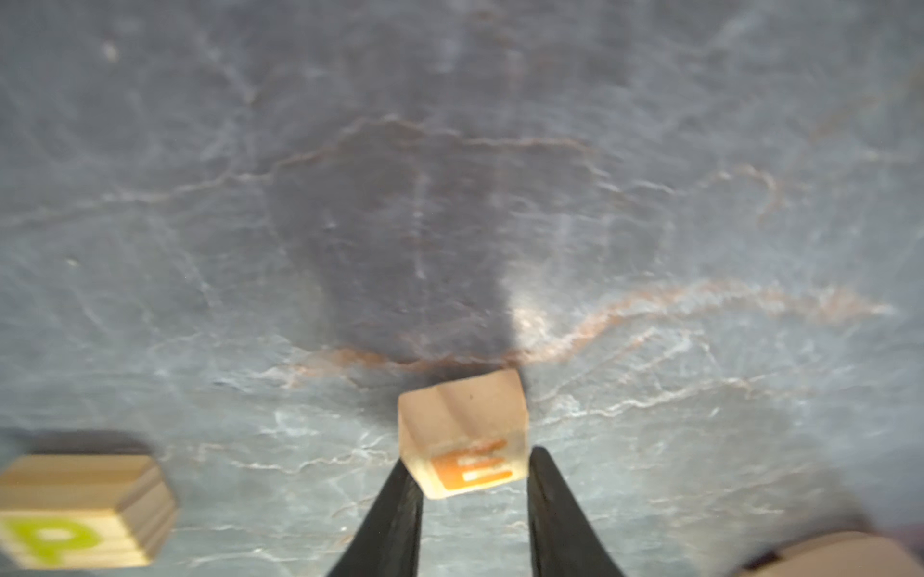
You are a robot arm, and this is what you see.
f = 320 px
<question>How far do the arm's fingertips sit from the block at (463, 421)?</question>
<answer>2.4 centimetres</answer>
